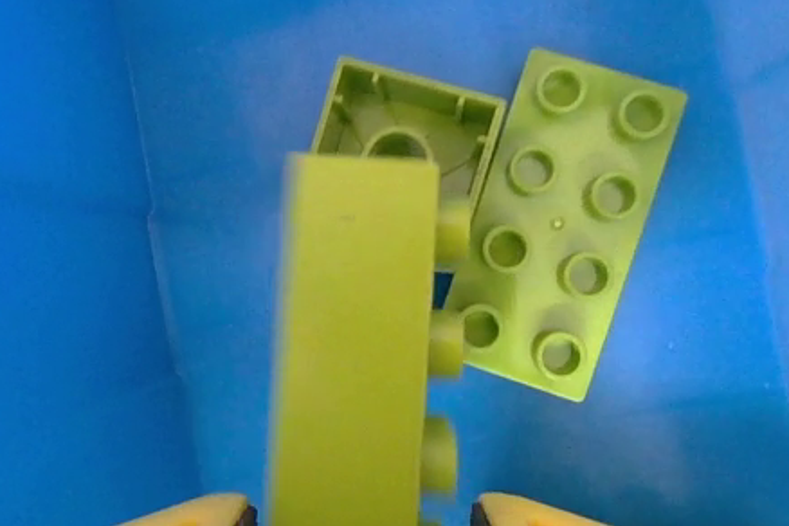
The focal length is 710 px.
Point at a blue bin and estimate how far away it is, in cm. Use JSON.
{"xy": [60, 45], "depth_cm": 13.0}
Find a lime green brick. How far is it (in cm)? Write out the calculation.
Location: (589, 136)
Edge pixels: (505, 375), (609, 70)
Size in pixels = √((609 − 505)² + (375 − 70)²) = 322 px
Actual size ≈ 6.2 cm
Depth = focal length × actual size ÷ size in pixels = 710 × 6.2 ÷ 322 = 13.7 cm
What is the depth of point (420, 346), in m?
0.085
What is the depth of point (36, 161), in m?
0.117
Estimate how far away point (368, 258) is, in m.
0.086
